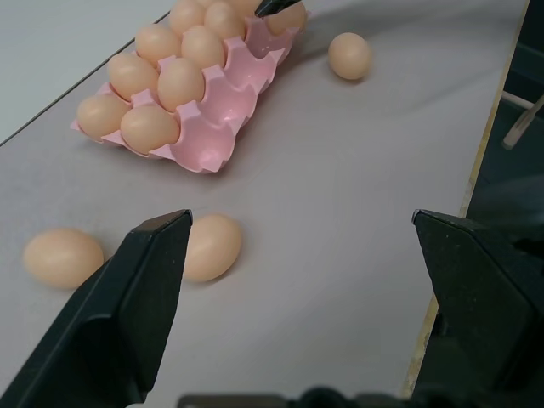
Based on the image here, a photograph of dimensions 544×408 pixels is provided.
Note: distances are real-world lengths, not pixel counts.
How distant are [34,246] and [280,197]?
0.548 ft

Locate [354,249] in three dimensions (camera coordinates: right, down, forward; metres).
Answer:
(0.056, 0.029, 0.228)

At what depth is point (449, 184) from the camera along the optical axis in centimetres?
25.2

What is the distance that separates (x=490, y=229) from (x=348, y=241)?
6.10 inches

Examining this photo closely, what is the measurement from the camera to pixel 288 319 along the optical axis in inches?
8.07

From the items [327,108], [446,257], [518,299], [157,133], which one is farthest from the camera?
[327,108]

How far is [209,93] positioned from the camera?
0.281 m

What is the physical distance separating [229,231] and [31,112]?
24.8 cm

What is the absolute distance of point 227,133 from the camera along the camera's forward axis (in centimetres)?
26.4

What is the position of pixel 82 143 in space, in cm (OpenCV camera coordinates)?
(-16.9, -5.7, 29.5)

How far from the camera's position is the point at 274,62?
0.953 feet

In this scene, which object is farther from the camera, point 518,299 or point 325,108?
point 325,108

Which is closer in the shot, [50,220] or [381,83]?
[50,220]

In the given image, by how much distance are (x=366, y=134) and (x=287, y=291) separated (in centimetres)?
15.2

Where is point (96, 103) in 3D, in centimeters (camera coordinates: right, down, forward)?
(-13.9, -8.2, 26.2)

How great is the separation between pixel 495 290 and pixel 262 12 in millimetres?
276

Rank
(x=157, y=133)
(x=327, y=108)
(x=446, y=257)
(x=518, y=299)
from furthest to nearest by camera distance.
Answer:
(x=327, y=108)
(x=157, y=133)
(x=446, y=257)
(x=518, y=299)

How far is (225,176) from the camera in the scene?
0.269 meters

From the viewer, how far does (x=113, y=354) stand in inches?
2.43

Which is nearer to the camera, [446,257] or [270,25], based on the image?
[446,257]

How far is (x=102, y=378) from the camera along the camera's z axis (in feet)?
0.200

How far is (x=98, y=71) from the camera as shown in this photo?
34.0 centimetres

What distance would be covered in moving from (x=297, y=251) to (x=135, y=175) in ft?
0.488
